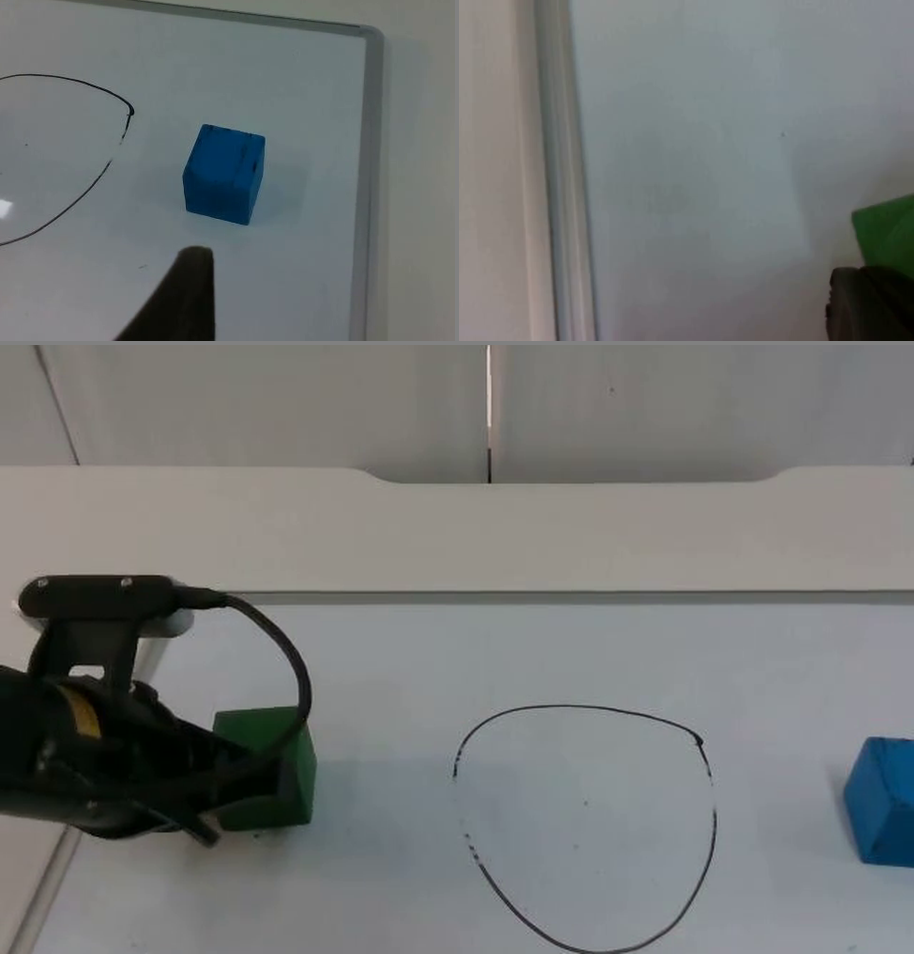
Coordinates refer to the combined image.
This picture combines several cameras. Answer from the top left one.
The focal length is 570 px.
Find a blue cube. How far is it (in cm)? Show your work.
Pixel: (223, 174)
Edges: (212, 217), (234, 130)
Span in the image = √((234 − 212)² + (217 − 130)²) = 90 px
Physical span ≈ 6.7 cm
Distance from the camera = focal length × physical span ÷ span in the image = 570 × 6.7 ÷ 90 = 42.4 cm
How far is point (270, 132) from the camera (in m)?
0.48
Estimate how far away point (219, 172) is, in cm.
39.2
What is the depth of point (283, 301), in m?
0.39
